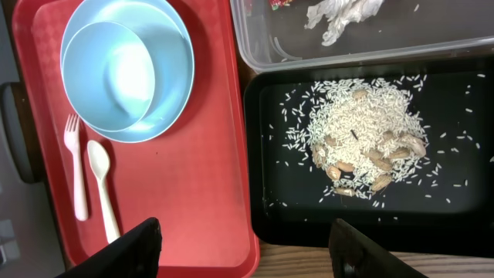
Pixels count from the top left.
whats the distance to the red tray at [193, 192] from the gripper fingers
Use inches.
I estimate 9.7in.
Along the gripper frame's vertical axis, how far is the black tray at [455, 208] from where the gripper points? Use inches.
Move the gripper 4.2in down.
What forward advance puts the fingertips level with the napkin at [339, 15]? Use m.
0.196m more.
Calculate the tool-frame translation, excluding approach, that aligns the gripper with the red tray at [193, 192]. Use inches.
Move 2.7in to the left and 5.1in down.
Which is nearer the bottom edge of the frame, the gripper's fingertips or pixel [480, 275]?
Pixel [480, 275] is closer to the bottom edge than the gripper's fingertips.
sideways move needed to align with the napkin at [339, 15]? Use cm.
Best guess: 9.0cm to the right.
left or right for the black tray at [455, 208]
Pretty sure it's right.
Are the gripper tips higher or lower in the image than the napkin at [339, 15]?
The gripper tips are lower in the image.
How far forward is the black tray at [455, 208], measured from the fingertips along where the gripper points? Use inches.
5.5in in the pointing direction.
